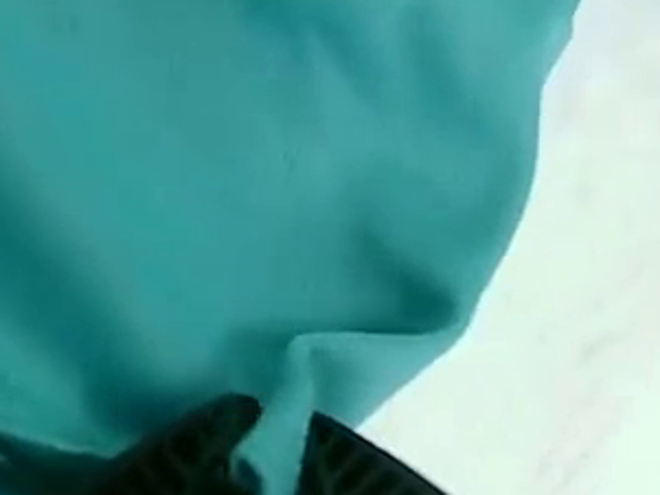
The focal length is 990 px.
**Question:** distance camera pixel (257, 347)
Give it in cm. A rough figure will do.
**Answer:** 16

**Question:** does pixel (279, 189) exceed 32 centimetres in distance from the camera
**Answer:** No.

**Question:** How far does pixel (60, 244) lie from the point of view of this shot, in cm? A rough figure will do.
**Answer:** 15

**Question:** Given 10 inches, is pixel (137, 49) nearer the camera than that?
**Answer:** Yes.

